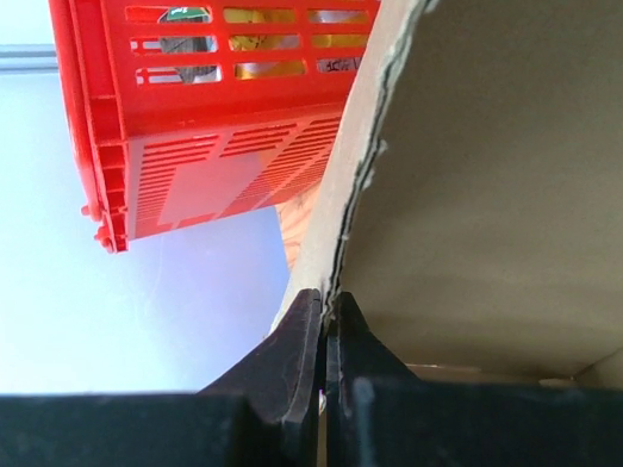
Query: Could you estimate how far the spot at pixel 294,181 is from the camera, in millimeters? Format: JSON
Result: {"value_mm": 521}
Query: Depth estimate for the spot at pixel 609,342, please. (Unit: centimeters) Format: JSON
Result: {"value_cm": 25.5}
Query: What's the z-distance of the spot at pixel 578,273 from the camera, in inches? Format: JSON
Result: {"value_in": 7.8}
